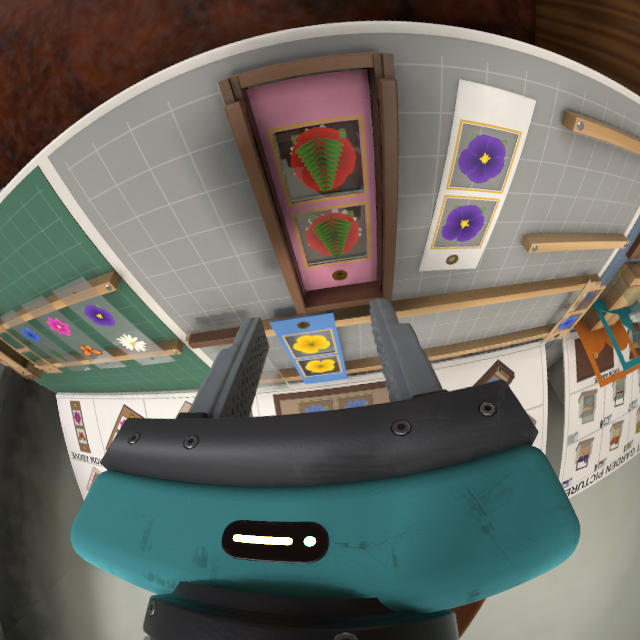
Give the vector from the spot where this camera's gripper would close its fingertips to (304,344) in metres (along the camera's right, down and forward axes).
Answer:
(-0.012, 0.019, 0.098)

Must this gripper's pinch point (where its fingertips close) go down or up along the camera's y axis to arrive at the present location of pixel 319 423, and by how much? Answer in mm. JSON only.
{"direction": "down", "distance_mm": 21}

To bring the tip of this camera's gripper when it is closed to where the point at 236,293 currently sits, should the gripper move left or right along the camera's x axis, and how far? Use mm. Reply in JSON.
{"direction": "left", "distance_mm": 61}

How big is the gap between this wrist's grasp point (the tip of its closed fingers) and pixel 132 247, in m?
0.134

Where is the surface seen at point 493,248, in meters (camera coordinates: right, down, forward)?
(0.130, -0.054, 0.181)

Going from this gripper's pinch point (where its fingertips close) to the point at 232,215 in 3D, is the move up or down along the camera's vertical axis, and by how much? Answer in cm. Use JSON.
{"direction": "up", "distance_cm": 6.2}

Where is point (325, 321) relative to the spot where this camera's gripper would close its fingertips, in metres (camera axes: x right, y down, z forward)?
(0.006, -0.001, 0.069)

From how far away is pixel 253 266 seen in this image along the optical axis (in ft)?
0.606

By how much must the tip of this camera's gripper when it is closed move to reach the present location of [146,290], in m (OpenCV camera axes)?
(-0.134, -0.025, 0.039)

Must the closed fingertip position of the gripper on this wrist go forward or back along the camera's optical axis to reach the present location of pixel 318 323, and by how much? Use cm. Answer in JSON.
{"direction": "forward", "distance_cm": 7.1}

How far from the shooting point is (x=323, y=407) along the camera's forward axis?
1.119 ft

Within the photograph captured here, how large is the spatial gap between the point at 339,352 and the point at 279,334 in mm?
65

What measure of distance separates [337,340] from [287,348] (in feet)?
0.150

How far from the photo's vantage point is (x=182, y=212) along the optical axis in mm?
142

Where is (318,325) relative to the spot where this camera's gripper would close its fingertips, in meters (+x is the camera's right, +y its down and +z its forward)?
(0.000, 0.002, 0.073)

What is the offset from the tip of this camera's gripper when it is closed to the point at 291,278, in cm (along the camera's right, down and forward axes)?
(-1.5, -2.7, 1.2)

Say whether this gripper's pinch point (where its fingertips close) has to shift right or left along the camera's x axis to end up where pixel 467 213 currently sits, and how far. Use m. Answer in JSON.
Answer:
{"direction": "right", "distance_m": 0.095}

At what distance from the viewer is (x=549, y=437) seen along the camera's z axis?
0.407 meters

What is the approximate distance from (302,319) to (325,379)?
0.125 m

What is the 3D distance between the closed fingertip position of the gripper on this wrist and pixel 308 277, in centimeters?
4.6
